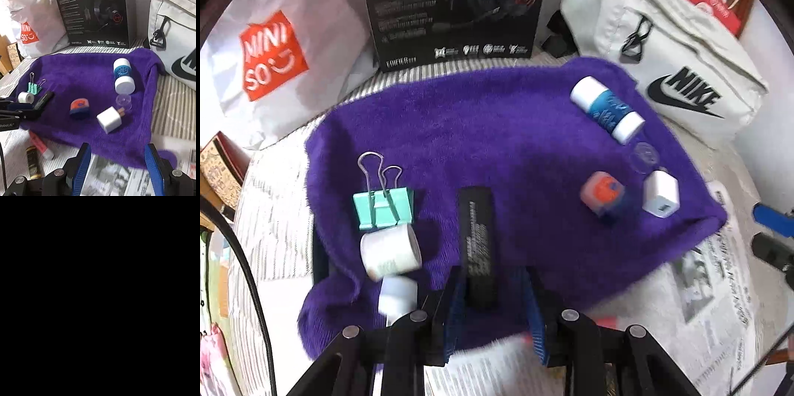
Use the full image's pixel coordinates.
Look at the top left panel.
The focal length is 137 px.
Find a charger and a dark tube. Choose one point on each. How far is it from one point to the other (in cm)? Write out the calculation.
Charger: at (109, 119), depth: about 20.1 cm
Dark tube: at (33, 163), depth: about 19.0 cm
Offset across the image: about 15.4 cm
Depth offset = 20.1 - 19.0 = 1.1 cm
Total distance = sqrt(offset across the image^2 + depth offset^2) = sqrt(15.4^2 + 1.1^2) = 15.4 cm
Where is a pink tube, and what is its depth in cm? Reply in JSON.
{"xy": [39, 145], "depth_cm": 20.8}
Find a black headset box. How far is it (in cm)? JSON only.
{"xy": [95, 9], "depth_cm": 28.4}
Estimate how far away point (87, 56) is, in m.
0.309
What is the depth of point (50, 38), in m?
0.360
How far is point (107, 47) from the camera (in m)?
0.385
